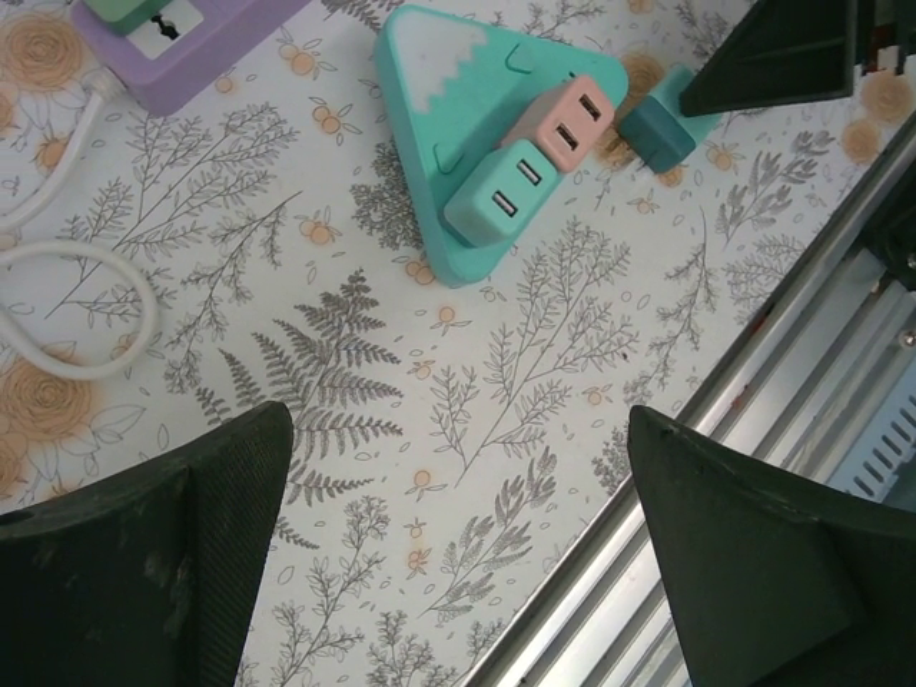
From the camera's view, is it untrue that the purple power strip is not to the right of the pink plug at [568, 120]? Answer: no
If this photo were printed on clear film and viewed from the front, would the pink plug at [568, 120] be on the right or left of the purple power strip? Answer: right
If this photo were flipped left to right, would the separate teal plug at [659, 132] appear to the left or right of the teal triangular socket? Answer: left
If a wiper moved leftward across the whole photo, which would it pass later, the teal triangular socket or the separate teal plug at [659, 132]? Answer: the teal triangular socket
